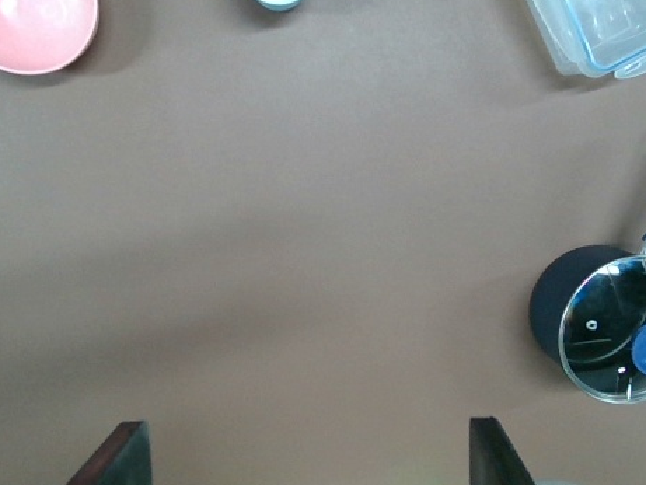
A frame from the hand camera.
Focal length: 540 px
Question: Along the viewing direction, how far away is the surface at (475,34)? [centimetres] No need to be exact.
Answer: Approx. 58 cm.

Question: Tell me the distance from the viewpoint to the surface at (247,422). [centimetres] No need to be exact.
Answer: Approx. 66 cm.

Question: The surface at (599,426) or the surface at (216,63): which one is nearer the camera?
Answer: The surface at (216,63).

